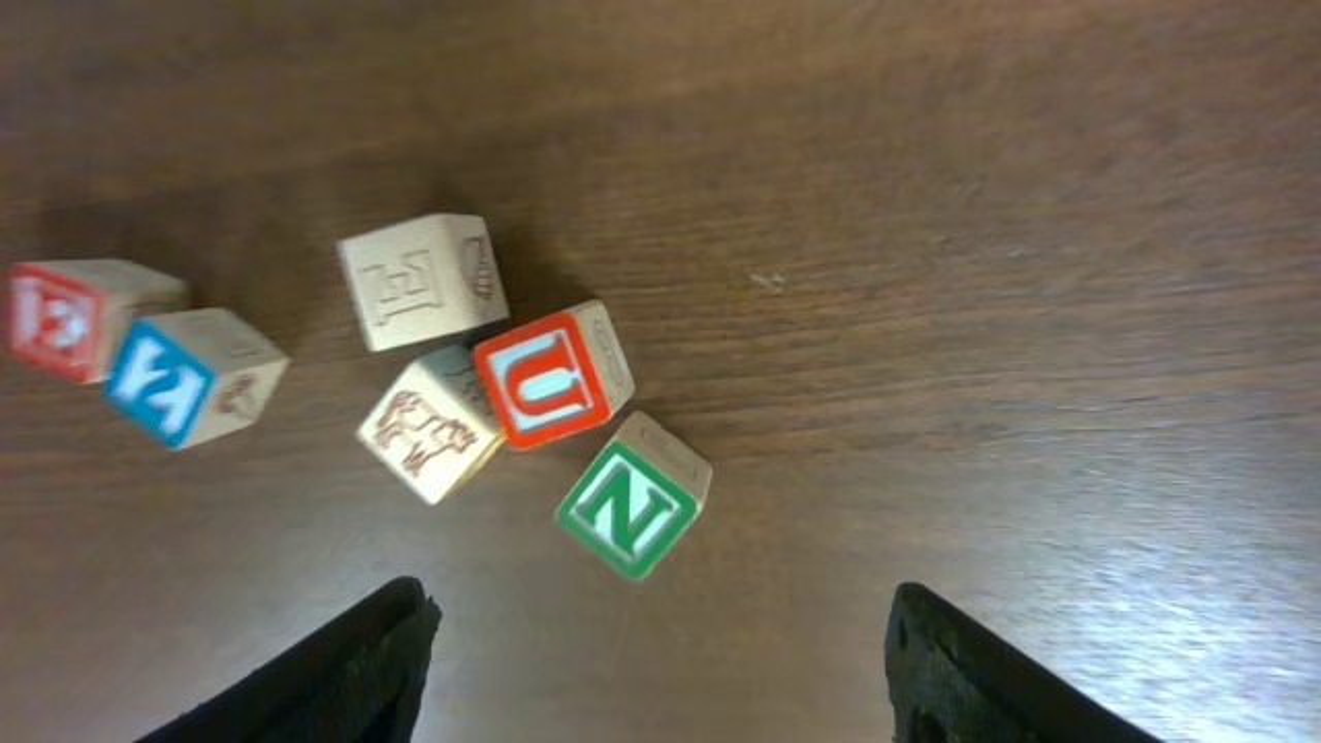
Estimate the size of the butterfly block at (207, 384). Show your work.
Actual span ≈ 4.6 cm
Endpoints: (130, 328), (255, 419)
Apparent span = √((255 - 130)² + (419 - 328)²) = 155 px
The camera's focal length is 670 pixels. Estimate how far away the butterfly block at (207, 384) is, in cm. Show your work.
Distance = focal length × actual span / apparent span = 670 × 4.6 / 155 = 19.9 cm
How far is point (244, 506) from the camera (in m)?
0.236
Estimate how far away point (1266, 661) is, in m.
0.184
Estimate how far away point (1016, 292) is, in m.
0.179
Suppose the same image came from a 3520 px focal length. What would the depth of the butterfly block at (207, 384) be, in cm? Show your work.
Distance = focal length × actual span / apparent span = 3520 × 4.6 / 155 = 104.5 cm
